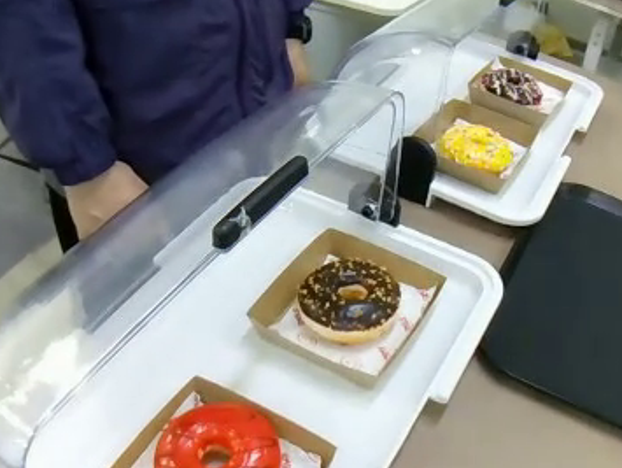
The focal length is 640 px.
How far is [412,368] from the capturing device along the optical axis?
20.97 inches

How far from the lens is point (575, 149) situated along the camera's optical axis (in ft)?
2.77

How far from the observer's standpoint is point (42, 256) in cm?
186.4

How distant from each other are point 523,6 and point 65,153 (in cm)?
68.7

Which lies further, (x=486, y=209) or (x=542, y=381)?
(x=486, y=209)

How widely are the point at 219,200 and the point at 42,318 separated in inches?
5.24

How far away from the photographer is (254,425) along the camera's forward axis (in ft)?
1.48

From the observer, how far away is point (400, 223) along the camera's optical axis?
2.298ft

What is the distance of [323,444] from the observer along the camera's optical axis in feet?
1.49

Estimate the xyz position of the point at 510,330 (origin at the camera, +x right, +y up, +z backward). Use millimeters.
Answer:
(190, -90, -580)

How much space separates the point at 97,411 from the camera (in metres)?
0.49

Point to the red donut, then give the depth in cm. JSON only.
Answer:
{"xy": [216, 456], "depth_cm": 44.4}

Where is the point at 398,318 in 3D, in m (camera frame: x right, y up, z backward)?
(0.079, -0.076, -0.570)

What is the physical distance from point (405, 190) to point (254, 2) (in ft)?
0.95

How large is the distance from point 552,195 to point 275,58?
1.281 ft

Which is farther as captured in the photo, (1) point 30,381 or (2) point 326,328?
(2) point 326,328

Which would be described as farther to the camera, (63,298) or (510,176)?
(510,176)

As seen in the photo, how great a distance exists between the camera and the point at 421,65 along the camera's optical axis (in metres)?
0.64
